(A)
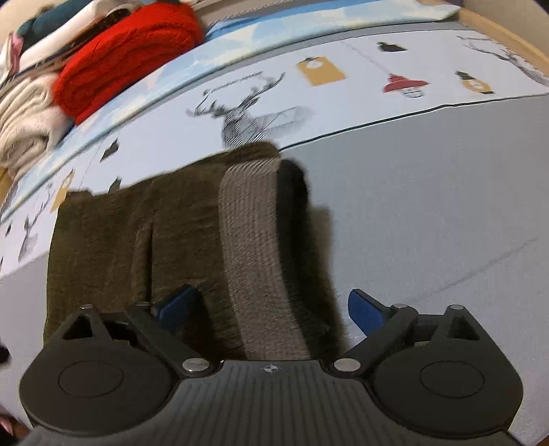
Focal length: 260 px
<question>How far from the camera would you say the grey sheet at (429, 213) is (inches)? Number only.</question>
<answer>7.8</answer>
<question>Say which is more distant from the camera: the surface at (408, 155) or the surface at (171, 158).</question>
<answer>surface at (171, 158)</answer>
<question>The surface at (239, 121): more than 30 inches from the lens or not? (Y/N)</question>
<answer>N</answer>
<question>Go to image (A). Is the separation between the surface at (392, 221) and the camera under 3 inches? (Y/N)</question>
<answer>N</answer>
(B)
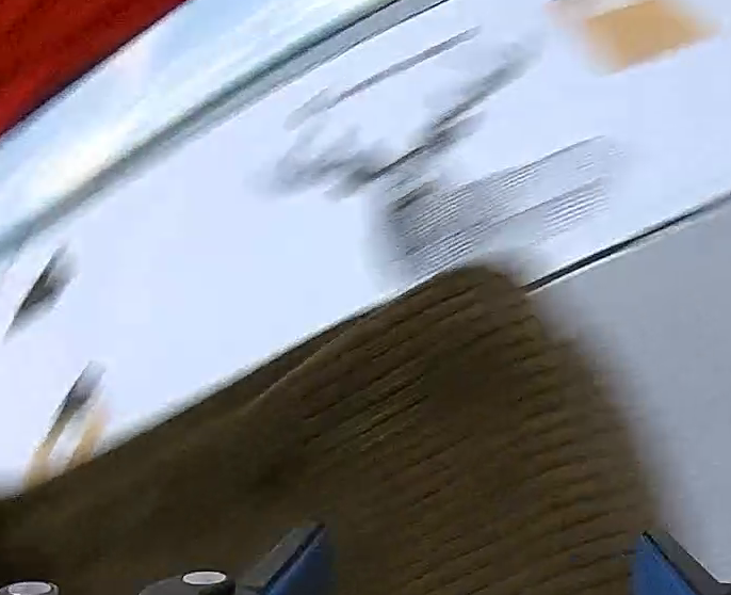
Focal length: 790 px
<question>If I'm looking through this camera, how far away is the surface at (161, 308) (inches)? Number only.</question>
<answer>18.7</answer>
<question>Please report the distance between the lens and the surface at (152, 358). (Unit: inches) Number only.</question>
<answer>17.4</answer>
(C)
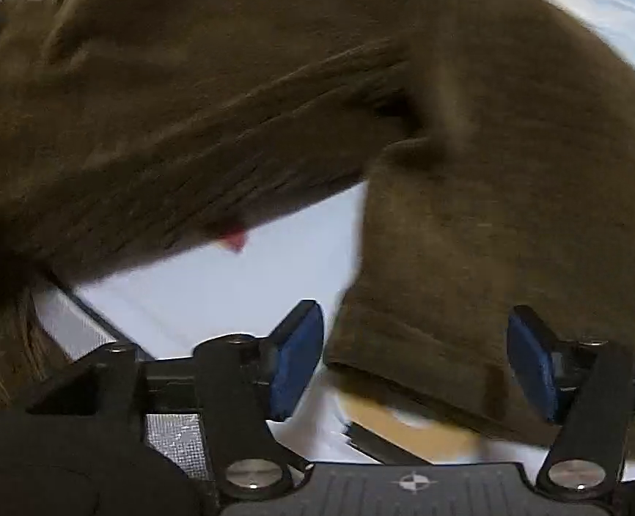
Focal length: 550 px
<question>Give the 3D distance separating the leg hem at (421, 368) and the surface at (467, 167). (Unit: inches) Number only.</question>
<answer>3.9</answer>
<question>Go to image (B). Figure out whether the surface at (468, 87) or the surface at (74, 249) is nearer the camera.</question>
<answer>surface at (468, 87)</answer>
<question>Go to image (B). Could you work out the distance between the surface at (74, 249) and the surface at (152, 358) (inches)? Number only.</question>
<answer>8.2</answer>
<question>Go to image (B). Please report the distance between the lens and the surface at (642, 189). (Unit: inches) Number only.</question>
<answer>13.5</answer>
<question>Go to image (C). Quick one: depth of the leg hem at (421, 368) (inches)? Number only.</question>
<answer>7.7</answer>
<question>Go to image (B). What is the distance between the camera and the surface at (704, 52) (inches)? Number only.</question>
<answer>15.2</answer>
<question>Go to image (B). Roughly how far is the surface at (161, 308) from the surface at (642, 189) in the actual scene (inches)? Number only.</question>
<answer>11.3</answer>
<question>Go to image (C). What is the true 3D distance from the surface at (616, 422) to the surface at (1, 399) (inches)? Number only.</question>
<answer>7.8</answer>
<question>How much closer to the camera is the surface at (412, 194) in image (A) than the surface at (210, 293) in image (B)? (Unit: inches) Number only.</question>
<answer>9.6</answer>
